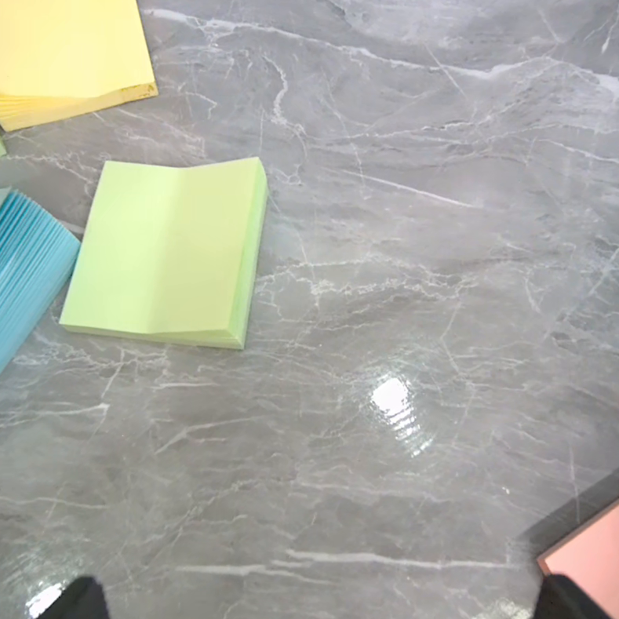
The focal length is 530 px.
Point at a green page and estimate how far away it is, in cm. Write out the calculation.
Pixel: (165, 267)
Endpoints: (152, 339), (175, 168)
Apparent size = √((175 - 152)² + (339 - 168)²) = 173 px
Real size ≈ 7.7 cm
Depth = focal length × real size / apparent size = 530 × 7.7 / 173 = 23.6 cm
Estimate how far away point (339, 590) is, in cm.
19.5
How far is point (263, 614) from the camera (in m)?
0.192
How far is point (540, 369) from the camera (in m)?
0.227
